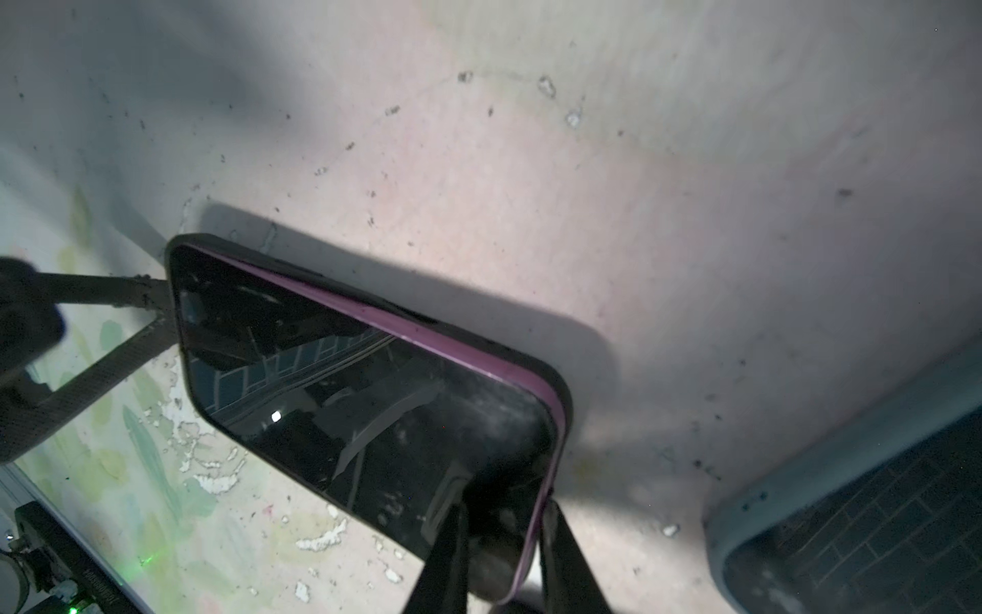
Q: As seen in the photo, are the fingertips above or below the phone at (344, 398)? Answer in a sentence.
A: In the photo, the fingertips are below the phone at (344, 398).
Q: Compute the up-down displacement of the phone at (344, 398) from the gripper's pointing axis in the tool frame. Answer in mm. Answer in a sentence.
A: The phone at (344, 398) is 21 millimeters up.
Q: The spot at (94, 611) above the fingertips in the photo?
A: No.
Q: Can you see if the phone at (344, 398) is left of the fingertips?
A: yes
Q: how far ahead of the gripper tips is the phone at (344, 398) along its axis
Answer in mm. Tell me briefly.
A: About 22 millimeters along the axis.
